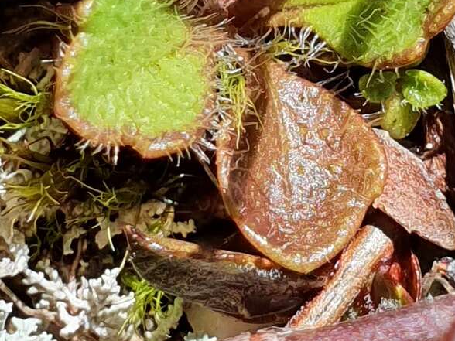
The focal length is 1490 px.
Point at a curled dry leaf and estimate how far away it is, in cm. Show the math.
Pixel: (299, 171)
Opposite edges: (286, 69), (309, 271)
Size in the image = √((309 - 286)² + (271 - 69)²) = 203 px
Actual size ≈ 1.4 cm
Distance from the camera = focal length · actual size / size in the image = 1490 · 1.4 / 203 = 10.3 cm
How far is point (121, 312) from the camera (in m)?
0.104
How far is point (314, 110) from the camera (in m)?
0.104
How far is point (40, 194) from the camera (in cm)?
10.3
